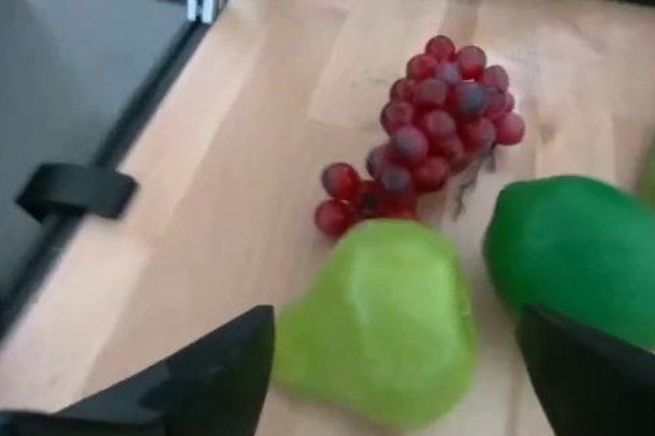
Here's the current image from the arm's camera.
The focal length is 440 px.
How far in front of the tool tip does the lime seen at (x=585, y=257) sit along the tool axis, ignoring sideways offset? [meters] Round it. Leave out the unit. 0.05
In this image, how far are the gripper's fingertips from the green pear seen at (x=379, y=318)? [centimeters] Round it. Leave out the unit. 3
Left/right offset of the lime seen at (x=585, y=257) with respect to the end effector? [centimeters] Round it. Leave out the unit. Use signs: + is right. 7
